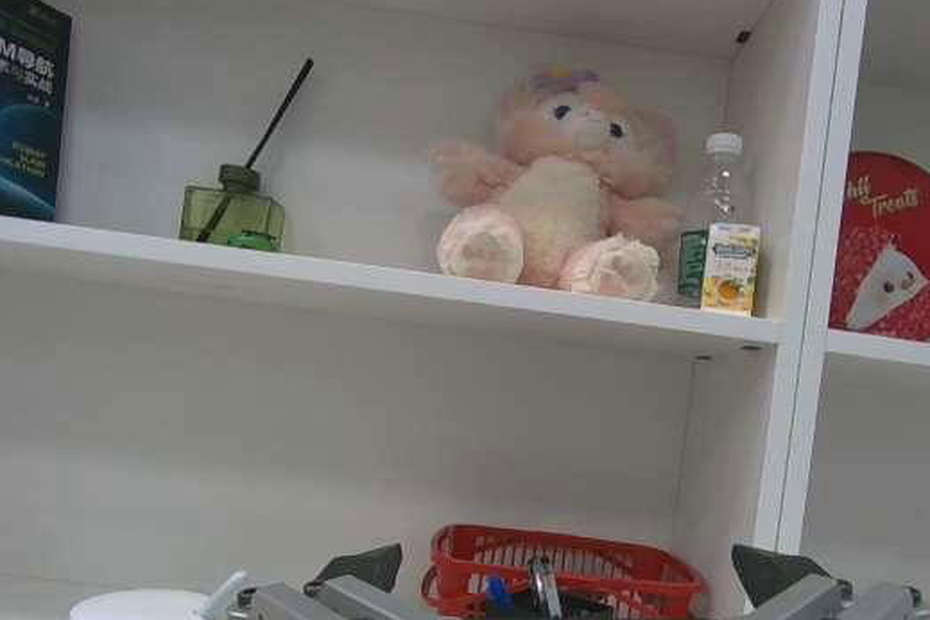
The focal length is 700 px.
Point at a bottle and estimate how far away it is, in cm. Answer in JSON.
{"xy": [233, 214], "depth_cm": 72.3}
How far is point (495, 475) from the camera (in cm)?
77.8
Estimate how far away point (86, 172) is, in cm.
75.2
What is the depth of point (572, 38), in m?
0.78
